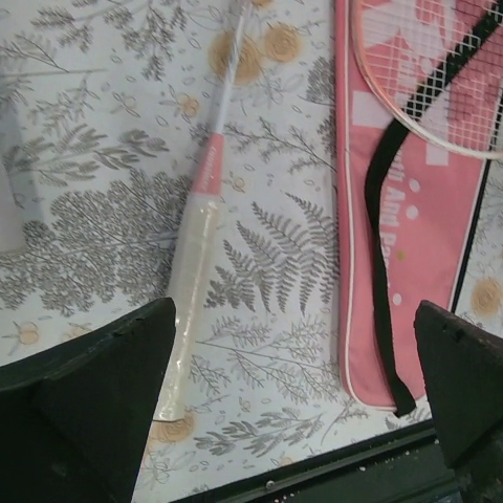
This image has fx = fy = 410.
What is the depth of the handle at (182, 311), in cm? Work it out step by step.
True span: about 15.9 cm
Opposite edges: (164, 420), (203, 195)
Span in pixels = sqrt((203 - 164)^2 + (420 - 195)^2) = 228 px
Depth = focal length * true span / span in pixels = 410 * 15.9 / 228 = 28.6 cm
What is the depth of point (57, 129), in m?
0.270
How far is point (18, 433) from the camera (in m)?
0.067
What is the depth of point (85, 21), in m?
0.271
